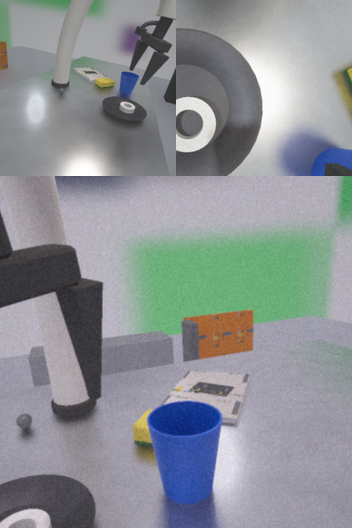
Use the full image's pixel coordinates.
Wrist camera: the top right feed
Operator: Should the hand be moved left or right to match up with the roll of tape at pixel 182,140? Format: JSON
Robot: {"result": "left"}
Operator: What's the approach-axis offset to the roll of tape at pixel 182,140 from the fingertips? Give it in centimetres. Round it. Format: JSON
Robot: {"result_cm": 10}
